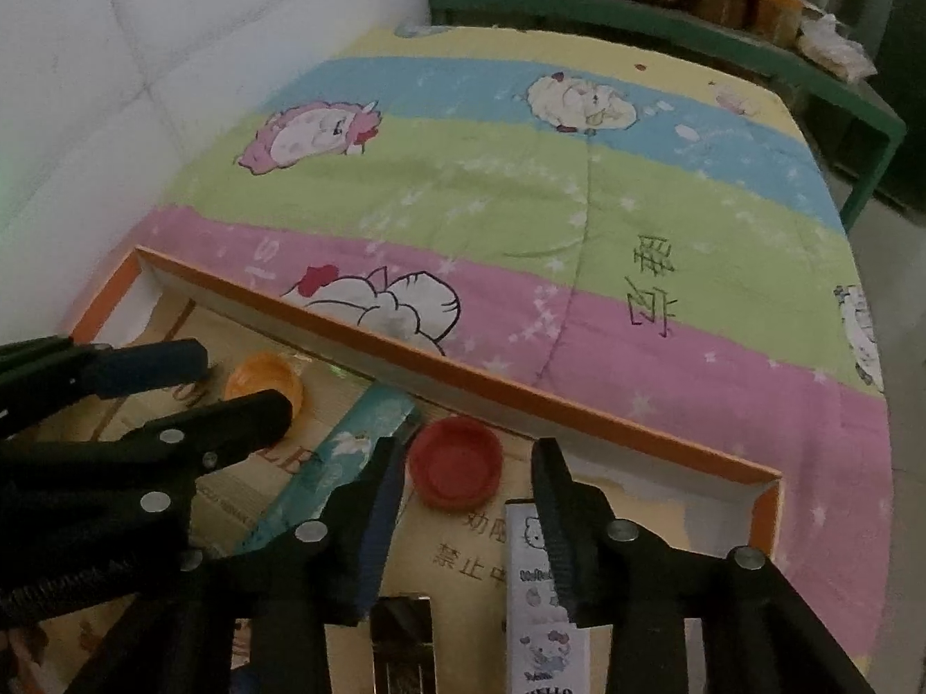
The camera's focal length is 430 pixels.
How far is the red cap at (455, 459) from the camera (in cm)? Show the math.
Actual size ≈ 3.3 cm
Edge pixels: (455, 415), (455, 513)
Apparent size = 513 - 415 = 98 px
Distance = focal length * actual size / apparent size = 430 * 3.3 / 98 = 14.5 cm
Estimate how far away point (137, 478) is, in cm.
7.5
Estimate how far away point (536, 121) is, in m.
0.264
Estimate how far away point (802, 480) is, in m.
0.129
